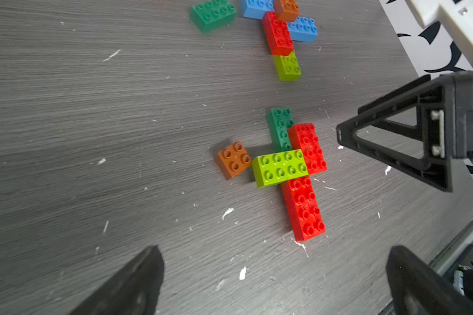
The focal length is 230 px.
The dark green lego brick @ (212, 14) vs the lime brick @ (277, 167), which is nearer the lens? the lime brick
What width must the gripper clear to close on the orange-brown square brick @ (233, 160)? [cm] 3.6 cm
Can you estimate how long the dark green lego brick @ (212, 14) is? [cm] 6.7 cm
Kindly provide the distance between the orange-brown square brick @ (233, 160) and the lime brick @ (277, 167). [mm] 52 mm
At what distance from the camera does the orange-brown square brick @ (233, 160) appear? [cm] 27.2 cm
